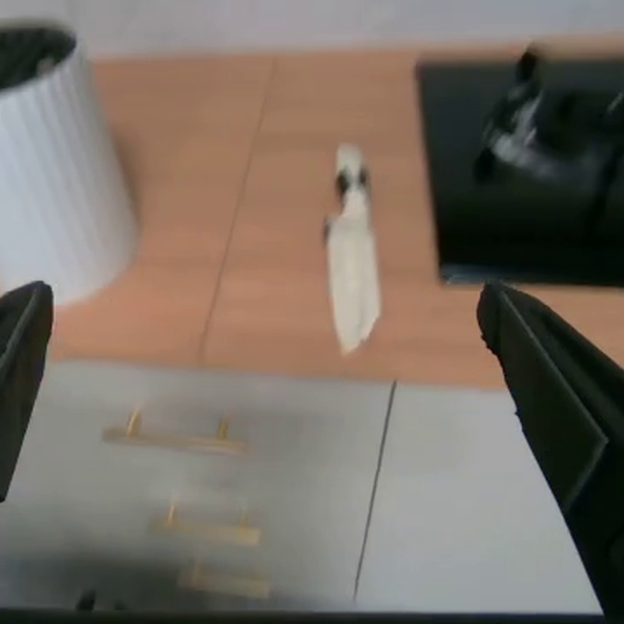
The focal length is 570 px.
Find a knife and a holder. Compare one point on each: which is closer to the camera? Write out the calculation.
Knife: pixel (351, 262), depth ≈ 50.0 cm
Holder: pixel (16, 160), depth ≈ 39.5 cm
Depths: 39.5 < 50.0
Answer: holder
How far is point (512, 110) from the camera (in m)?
0.631
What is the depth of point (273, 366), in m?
0.452
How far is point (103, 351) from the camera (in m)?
0.478
